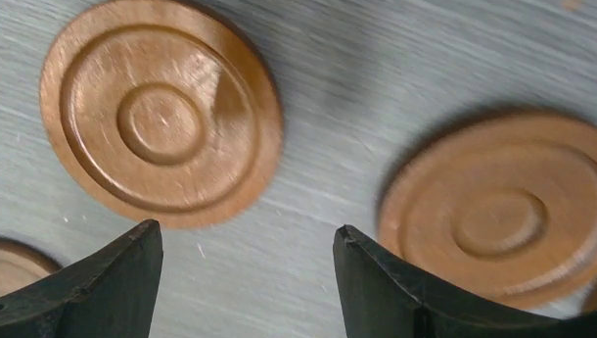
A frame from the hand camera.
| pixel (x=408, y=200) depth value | 20 cm |
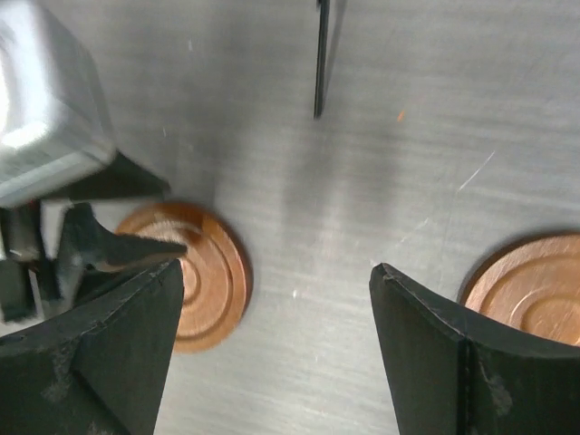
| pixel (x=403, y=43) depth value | 23 cm |
